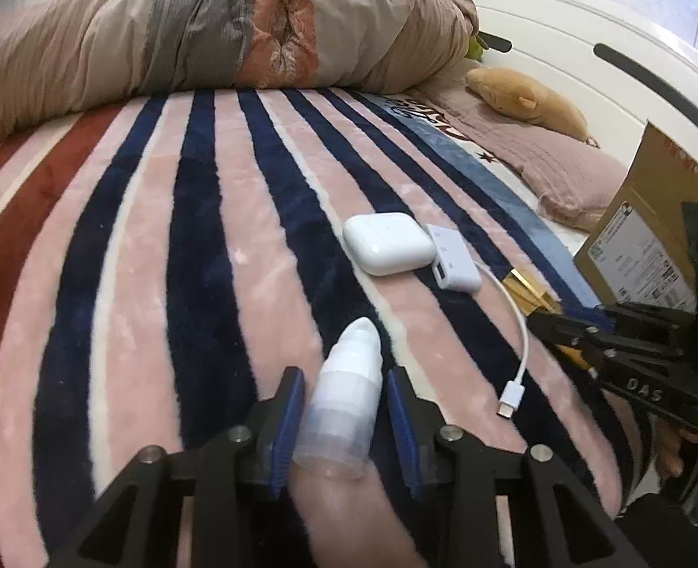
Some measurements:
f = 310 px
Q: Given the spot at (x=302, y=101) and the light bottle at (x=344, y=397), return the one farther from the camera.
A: spot at (x=302, y=101)
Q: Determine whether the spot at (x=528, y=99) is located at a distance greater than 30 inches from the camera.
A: no
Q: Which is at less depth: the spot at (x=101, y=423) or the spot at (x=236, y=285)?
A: spot at (x=101, y=423)
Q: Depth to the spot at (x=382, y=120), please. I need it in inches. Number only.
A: 16.0
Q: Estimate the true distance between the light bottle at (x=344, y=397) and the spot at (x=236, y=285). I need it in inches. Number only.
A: 3.0
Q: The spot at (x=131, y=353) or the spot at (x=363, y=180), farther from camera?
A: spot at (x=363, y=180)
